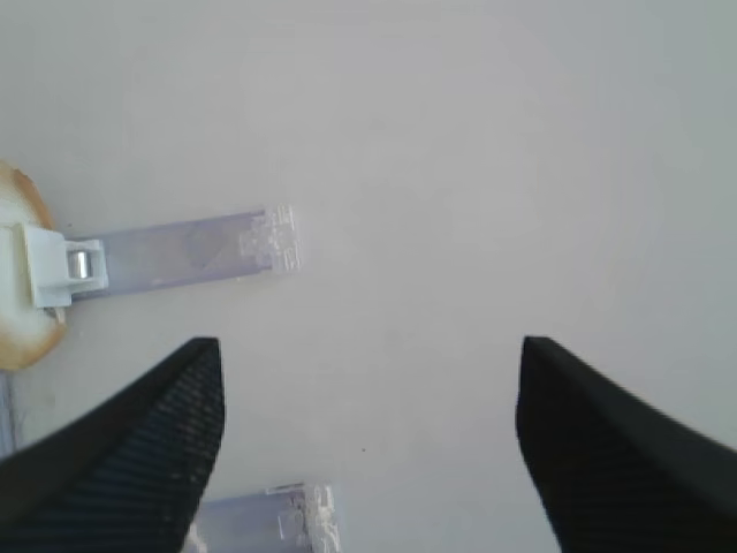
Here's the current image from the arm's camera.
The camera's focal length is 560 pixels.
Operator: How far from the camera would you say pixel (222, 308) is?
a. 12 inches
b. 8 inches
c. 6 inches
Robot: a
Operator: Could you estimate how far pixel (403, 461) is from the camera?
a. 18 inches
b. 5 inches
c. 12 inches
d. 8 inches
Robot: c
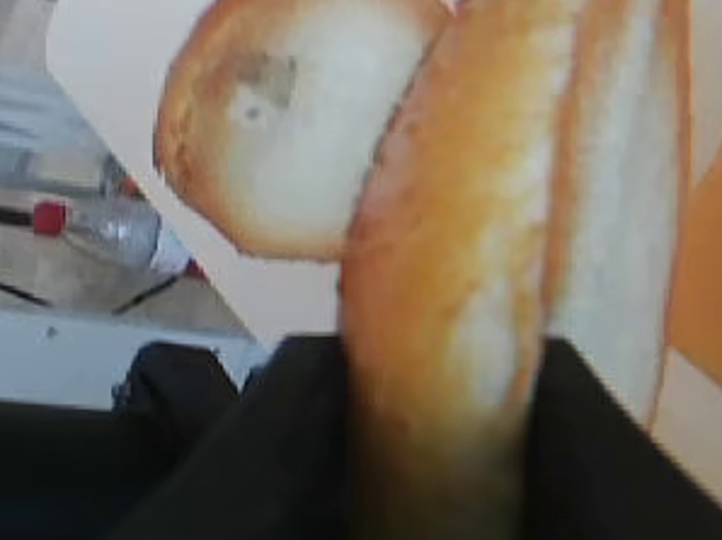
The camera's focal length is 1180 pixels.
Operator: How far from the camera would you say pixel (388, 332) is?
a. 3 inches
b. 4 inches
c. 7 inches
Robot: b
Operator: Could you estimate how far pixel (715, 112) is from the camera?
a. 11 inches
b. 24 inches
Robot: a
